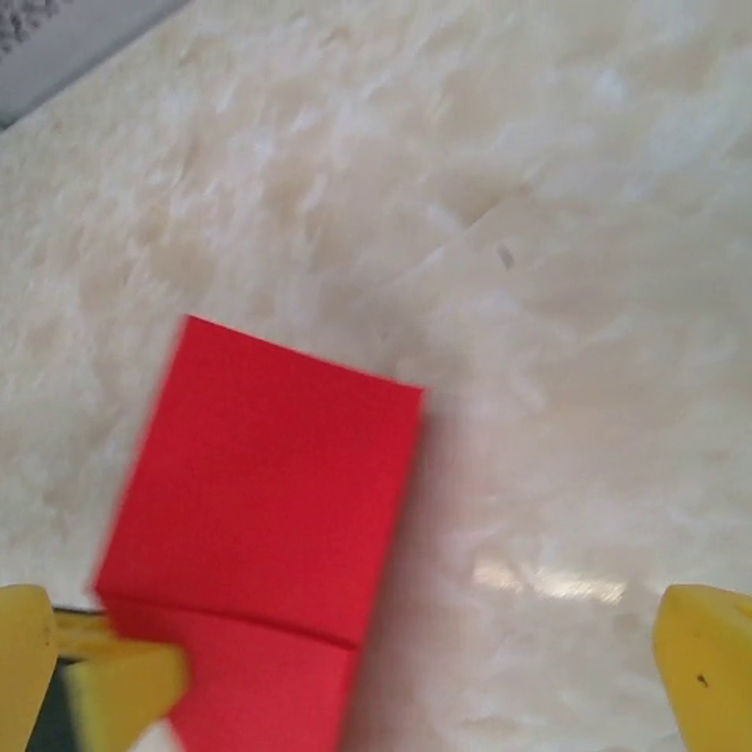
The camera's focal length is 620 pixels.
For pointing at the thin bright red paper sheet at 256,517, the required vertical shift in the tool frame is down.
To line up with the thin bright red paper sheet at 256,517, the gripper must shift left.
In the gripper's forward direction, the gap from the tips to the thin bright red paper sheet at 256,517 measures 0.10 m.
